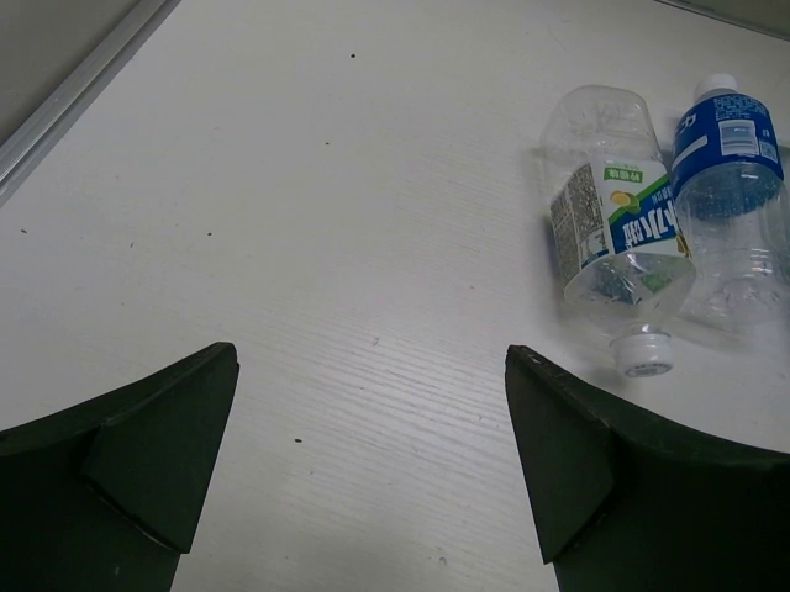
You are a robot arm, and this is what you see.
If the picture were flipped upside down, would the bottle at (626, 268) be above the blue label at (728, 128)?
yes
On a round trip from its current spot to the bottle at (626, 268) and back, does the gripper's return leg head left in the camera view?
yes
If the robot's leftward approach in the camera view was meant to end in line with the blue label at (728, 128), which error did it make, stopped short or overshot?
overshot
